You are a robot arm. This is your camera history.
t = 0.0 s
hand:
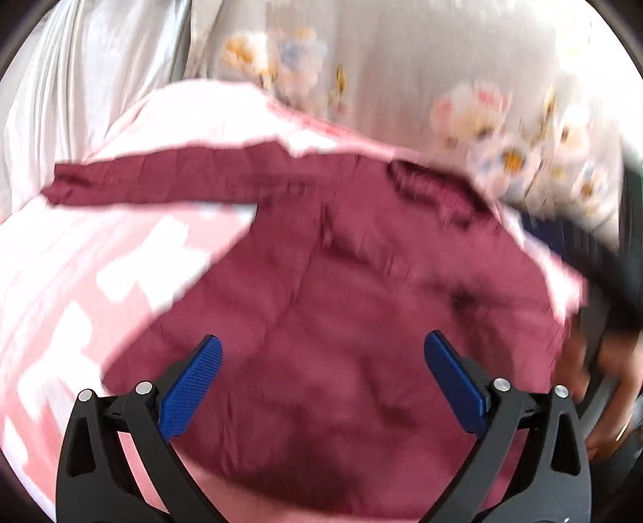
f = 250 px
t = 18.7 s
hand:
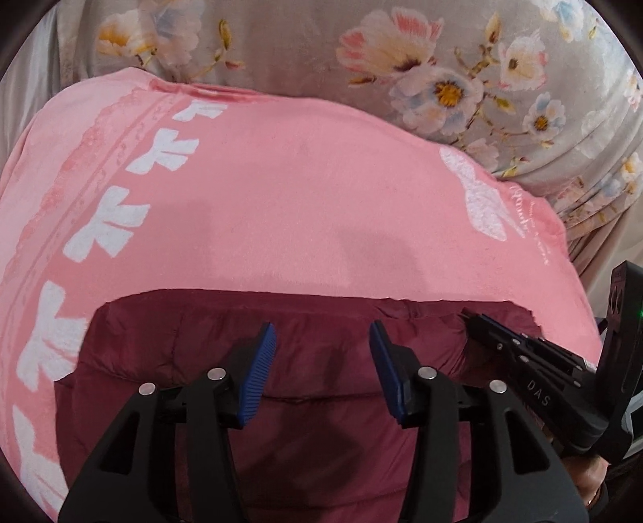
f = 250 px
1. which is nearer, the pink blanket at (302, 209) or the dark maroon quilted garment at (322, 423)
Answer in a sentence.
The dark maroon quilted garment is the nearer one.
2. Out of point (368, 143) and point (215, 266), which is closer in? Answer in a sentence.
Point (215, 266) is in front.
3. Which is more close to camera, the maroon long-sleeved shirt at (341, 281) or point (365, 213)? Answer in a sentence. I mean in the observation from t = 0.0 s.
The maroon long-sleeved shirt at (341, 281) is in front.
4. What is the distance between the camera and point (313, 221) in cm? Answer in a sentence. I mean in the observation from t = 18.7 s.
I'd estimate 27.5 centimeters.
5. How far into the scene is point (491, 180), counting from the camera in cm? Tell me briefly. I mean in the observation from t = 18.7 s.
Roughly 53.0 centimeters.
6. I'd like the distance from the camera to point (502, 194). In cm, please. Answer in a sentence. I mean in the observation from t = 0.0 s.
Point (502, 194) sits about 53.3 centimeters away.
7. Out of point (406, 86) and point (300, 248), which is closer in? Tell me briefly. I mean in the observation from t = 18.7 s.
Point (300, 248), I think.
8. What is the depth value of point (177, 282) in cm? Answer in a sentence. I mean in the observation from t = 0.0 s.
It's about 20.8 centimeters away.
